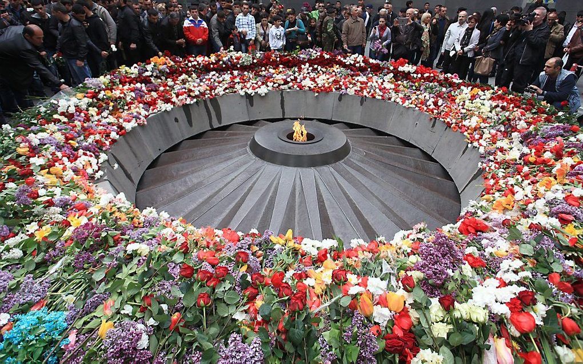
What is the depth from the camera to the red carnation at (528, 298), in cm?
237.7
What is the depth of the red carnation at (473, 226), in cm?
349.6
